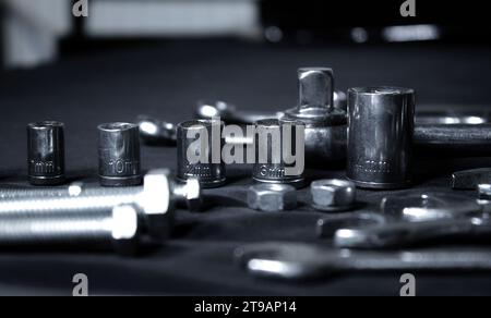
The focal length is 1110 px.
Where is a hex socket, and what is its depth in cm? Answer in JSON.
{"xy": [380, 136], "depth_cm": 41.4}
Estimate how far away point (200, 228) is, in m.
0.373
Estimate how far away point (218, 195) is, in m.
0.411
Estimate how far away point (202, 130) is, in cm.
42.0
